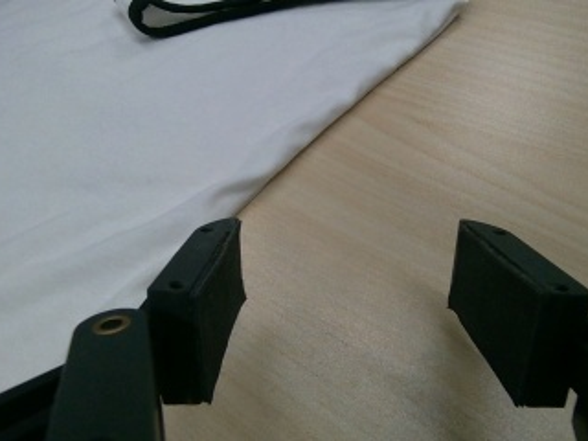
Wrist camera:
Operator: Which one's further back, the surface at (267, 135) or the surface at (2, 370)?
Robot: surface at (267, 135)
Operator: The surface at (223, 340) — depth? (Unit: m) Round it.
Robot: 0.08
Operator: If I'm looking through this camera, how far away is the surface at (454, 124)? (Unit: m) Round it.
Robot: 0.16
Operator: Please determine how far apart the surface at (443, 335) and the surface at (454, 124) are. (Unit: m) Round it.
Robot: 0.09
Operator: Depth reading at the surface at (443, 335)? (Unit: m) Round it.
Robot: 0.11
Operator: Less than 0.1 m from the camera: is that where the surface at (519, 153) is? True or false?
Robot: False
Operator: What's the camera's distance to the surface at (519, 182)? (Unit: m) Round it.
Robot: 0.14
